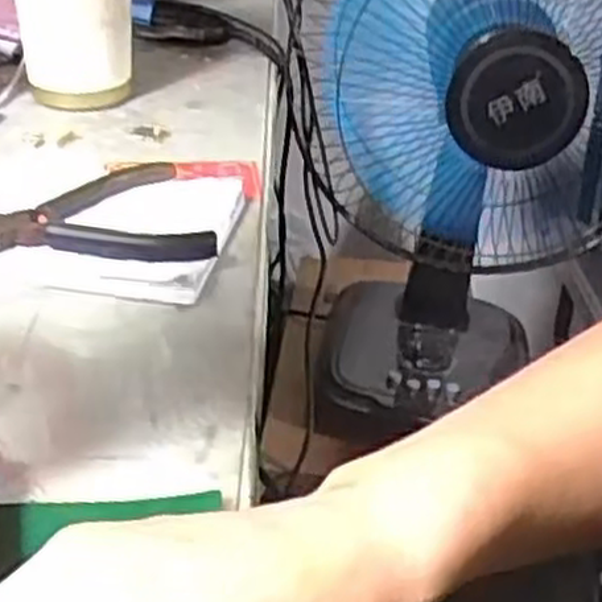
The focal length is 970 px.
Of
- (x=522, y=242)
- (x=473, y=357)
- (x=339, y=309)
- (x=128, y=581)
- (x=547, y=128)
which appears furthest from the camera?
(x=339, y=309)

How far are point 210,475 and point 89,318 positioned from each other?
0.116 metres

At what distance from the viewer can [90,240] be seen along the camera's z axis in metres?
0.461

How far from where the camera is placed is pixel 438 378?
891 millimetres

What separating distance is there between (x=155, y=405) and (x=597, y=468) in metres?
0.169

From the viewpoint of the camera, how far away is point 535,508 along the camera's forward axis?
29.1cm

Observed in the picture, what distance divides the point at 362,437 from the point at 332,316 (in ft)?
0.644

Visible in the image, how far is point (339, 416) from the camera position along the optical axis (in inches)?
34.32

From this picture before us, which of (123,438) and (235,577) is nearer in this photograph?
(235,577)

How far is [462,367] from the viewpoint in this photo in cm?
91.8

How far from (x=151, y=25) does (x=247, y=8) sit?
0.517 feet

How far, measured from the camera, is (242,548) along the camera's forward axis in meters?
0.243

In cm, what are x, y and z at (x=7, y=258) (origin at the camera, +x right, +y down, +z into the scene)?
(-13.7, -2.0, 46.0)

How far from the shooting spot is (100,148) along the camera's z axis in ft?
1.929

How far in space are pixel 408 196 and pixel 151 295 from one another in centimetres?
40.1

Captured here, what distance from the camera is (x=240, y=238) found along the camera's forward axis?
49.8cm

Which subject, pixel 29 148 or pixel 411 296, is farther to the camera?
pixel 411 296

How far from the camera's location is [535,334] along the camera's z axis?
123.0 cm

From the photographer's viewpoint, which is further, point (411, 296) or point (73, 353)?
point (411, 296)

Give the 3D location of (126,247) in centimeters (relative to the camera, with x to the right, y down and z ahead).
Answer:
(-8.2, -2.5, 45.8)

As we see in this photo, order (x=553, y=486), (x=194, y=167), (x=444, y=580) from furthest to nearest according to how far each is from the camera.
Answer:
(x=194, y=167) → (x=553, y=486) → (x=444, y=580)

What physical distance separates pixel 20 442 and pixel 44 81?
0.343 metres

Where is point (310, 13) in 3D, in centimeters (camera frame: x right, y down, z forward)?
(0.8, -22.4, 74.6)
